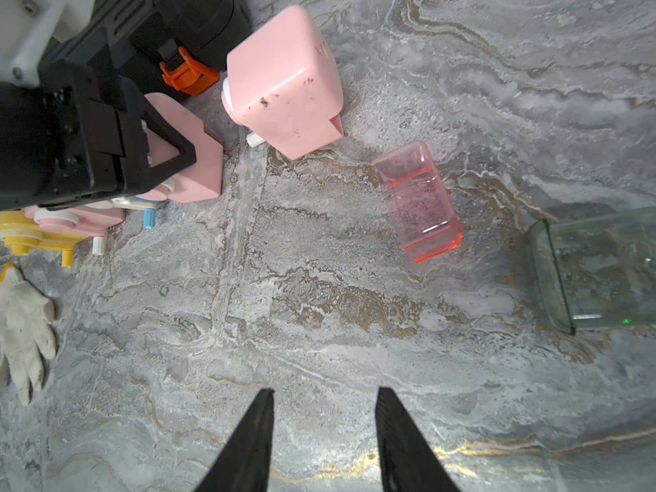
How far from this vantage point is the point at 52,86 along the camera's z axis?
6.77 inches

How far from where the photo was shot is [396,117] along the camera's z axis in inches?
8.65

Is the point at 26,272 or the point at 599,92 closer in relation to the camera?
the point at 599,92

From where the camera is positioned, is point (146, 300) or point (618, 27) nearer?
point (618, 27)

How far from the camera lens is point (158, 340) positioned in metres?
0.30

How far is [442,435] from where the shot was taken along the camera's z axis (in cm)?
17.6

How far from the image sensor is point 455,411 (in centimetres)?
17.5

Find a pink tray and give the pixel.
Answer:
(417, 202)

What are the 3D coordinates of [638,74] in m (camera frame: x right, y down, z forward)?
(0.175, -0.090, 0.160)

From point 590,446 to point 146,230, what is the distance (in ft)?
1.35

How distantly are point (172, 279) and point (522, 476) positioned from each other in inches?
12.49

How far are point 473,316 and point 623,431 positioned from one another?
80 mm

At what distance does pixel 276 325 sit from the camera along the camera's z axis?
0.782 ft

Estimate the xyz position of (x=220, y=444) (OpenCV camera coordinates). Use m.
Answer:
(-0.092, 0.157, 0.245)

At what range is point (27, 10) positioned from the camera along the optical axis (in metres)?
0.17

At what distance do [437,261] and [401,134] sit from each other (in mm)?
93

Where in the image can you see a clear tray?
(613, 271)

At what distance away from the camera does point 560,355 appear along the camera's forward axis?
0.520 ft

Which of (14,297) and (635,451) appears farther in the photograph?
(14,297)
